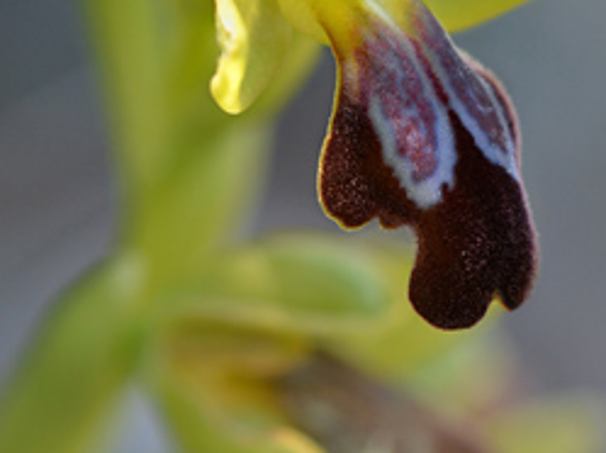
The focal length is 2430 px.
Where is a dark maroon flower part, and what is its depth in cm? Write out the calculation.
Position in the image: (431, 166)
Opposite edges: (368, 13), (487, 305)
Span in the image = √((487 - 368)² + (305 - 13)²) = 315 px
True span ≈ 1.1 cm
Depth = focal length × true span / span in the image = 2430 × 1.1 / 315 = 8.5 cm
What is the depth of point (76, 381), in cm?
10.6
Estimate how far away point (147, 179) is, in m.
0.11
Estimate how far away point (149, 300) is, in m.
0.11
